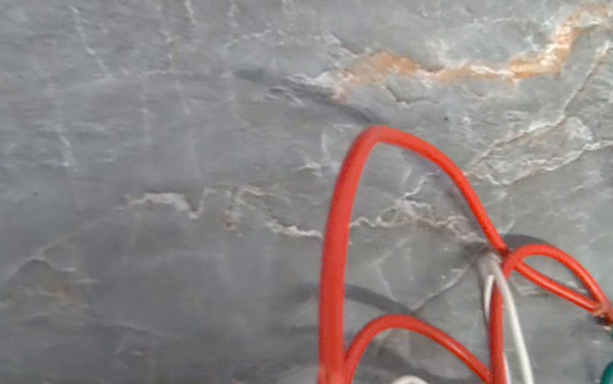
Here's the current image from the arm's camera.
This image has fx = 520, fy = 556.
[request] What's the as-the-crow-flies distance from the spot at x=582, y=185 to the spot at x=51, y=266?
A. 0.313 meters
B. 0.146 meters
C. 0.671 meters
[reply] B
[request] What's the as-the-crow-flies distance from the spot at x=587, y=44 to the spot at x=391, y=207?
A. 0.060 meters
B. 0.088 meters
[reply] B
[request] What's the as-the-crow-flies distance from the spot at x=492, y=322 to the spot at x=391, y=352?
A. 0.318 meters
B. 0.145 meters
C. 0.030 meters
D. 0.066 meters
[reply] C
[request] Which one is closer up, the spot at x=103, y=51 or the spot at x=587, y=44?
A. the spot at x=103, y=51
B. the spot at x=587, y=44
[reply] A
[request] What's the camera's distance to the spot at x=582, y=185?
A. 0.155 meters
B. 0.078 meters
C. 0.308 meters
[reply] A
[request] Please tell me the depth of the spot at x=391, y=207 as seen from the camera.
A. 0.136 meters
B. 0.197 meters
[reply] A
[request] At what distance from the camera does the spot at x=51, y=266 appear?
A. 0.113 meters
B. 0.232 meters
[reply] A
[request] the depth at the spot at x=391, y=352?
A. 0.129 meters
B. 0.183 meters
[reply] A
